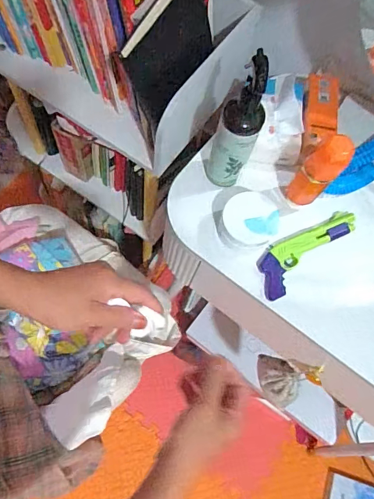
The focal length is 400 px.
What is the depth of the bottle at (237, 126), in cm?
52.4
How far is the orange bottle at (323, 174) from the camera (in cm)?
54.3
